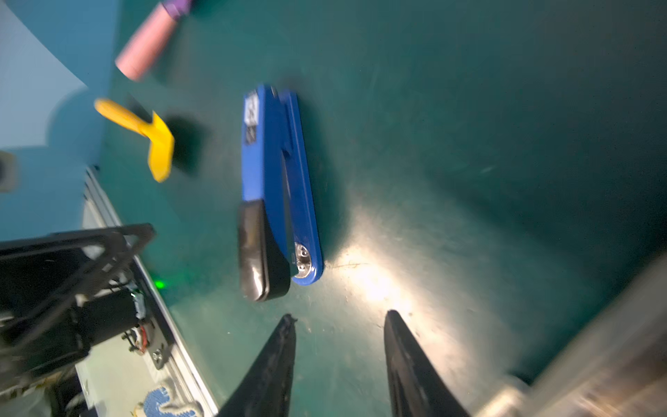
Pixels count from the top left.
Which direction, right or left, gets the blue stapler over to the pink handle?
left
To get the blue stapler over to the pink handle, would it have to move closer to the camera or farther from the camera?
farther
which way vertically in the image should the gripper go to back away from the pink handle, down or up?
down
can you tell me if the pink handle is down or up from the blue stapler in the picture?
up
